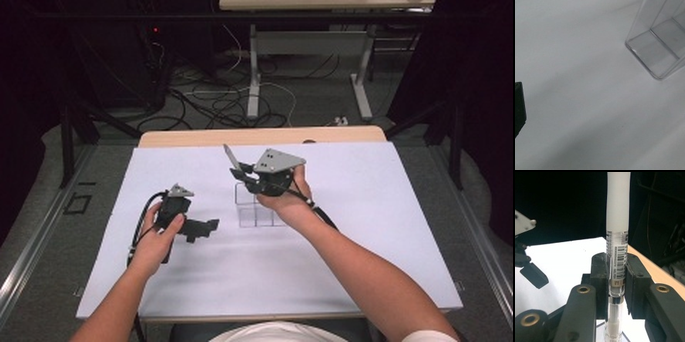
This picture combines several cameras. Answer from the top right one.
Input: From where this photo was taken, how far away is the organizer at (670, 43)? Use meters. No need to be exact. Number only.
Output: 0.20
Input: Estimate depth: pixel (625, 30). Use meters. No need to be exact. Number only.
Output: 0.20
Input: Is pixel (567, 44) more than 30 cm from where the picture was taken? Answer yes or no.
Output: No.
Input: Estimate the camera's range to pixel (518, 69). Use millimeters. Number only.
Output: 160
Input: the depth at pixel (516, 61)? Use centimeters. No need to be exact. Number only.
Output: 16
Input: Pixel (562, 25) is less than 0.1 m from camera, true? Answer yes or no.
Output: No.
